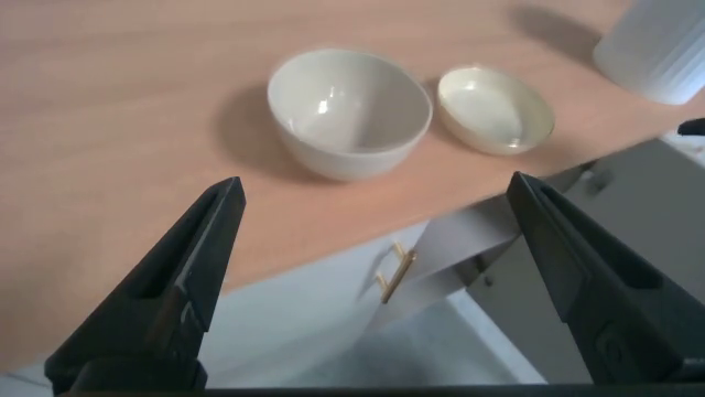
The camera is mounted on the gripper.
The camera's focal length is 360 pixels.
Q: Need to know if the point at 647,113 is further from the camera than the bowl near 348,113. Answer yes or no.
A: yes
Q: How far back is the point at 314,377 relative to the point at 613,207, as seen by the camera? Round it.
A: That's about 13in.
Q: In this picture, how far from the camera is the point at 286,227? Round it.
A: About 11in.
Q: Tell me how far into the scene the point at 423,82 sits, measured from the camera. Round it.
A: Maybe 18in.
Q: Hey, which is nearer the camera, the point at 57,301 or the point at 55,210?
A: Closer: the point at 57,301
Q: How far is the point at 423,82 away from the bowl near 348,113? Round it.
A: It's about 5in.
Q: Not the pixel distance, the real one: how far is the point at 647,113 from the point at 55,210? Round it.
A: Best guess: 27in.
